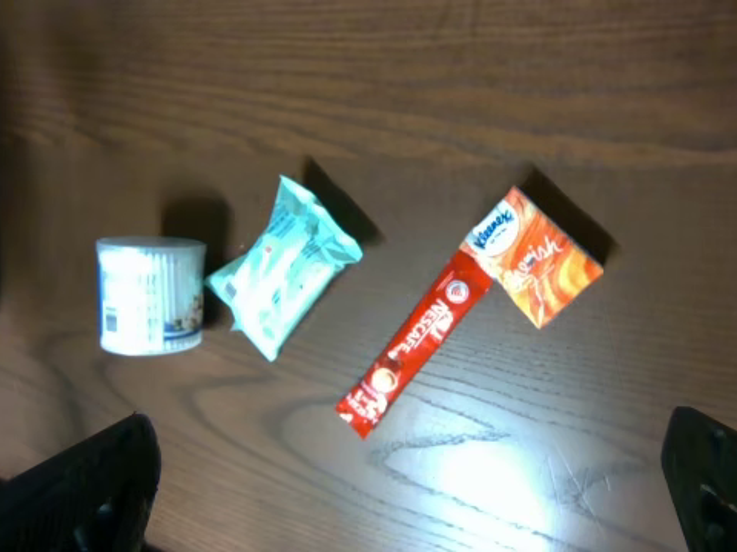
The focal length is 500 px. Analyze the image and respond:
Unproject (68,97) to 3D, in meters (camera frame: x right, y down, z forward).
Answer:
(-0.290, -0.173, 0.498)

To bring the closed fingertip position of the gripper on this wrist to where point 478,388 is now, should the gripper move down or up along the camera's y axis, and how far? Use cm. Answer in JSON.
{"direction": "down", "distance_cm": 4.4}

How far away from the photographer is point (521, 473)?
33.2 centimetres

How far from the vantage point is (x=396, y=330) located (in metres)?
0.365

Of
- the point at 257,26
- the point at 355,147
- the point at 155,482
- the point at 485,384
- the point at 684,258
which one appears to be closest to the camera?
the point at 155,482

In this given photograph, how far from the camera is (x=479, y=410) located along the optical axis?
0.342m

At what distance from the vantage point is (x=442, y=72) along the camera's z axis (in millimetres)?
335

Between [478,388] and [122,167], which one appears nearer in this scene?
[478,388]

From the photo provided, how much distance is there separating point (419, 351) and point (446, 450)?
0.247ft

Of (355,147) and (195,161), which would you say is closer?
(355,147)

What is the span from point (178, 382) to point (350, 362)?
7.09 inches

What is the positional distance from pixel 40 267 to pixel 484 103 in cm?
47.8

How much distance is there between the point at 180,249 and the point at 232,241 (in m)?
0.045

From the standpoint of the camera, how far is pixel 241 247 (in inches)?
16.56

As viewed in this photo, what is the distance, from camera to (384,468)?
1.239ft

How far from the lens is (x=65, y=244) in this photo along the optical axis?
516mm

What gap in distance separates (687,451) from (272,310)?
324 millimetres

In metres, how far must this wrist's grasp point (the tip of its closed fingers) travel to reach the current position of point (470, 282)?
0.245

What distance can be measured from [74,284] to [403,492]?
0.382 m

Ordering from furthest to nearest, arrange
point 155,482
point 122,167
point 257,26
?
1. point 122,167
2. point 257,26
3. point 155,482

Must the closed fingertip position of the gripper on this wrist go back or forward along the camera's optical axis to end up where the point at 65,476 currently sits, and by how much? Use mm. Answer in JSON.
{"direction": "back", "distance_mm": 20}

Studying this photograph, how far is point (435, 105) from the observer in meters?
0.339

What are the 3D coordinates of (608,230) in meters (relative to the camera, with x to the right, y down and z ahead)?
(0.148, -0.028, 0.297)

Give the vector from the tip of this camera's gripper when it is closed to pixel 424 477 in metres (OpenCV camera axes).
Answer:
(0.035, 0.114, 0.269)

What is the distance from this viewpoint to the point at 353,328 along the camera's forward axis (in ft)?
1.248

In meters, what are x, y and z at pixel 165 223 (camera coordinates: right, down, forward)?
(-0.180, -0.047, 0.456)

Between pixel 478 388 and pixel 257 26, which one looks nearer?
pixel 478 388
